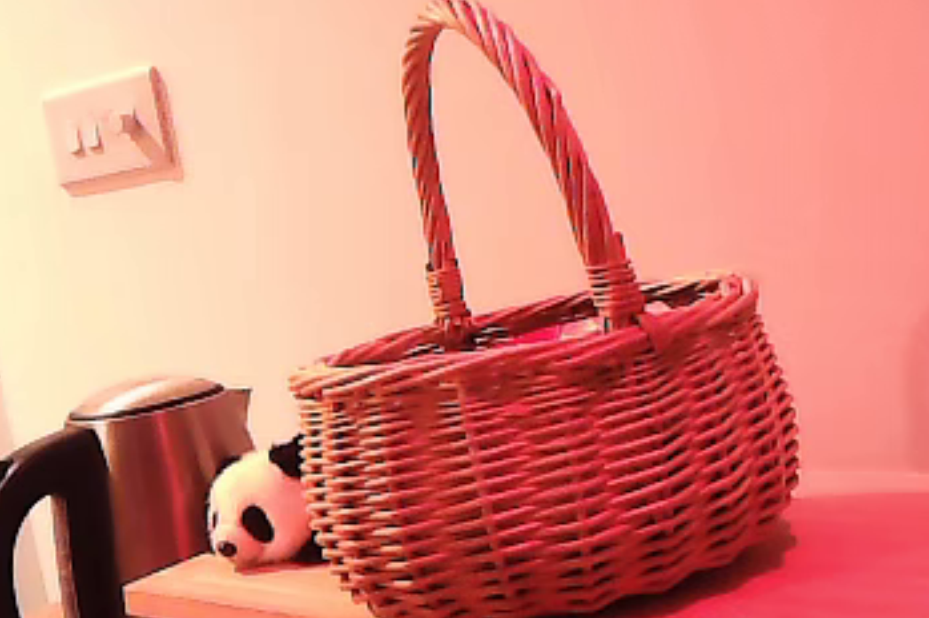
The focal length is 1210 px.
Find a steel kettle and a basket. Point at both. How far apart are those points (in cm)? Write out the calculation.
Steel kettle: pixel (126, 472), depth ~ 73.7 cm
Basket: pixel (509, 467), depth ~ 46.8 cm
Difference across the image ~ 21.5 cm
Depth difference = 73.7 - 46.8 = 26.9 cm
Straight-line distance = sqrt(difference across the image**2 + depth difference**2) = sqrt(21.5**2 + 26.9**2) = 34.4 cm
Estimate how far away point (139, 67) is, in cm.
98.8
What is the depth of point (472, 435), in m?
0.466
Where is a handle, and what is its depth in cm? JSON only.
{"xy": [62, 467], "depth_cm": 72.4}
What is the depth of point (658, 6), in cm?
76.1
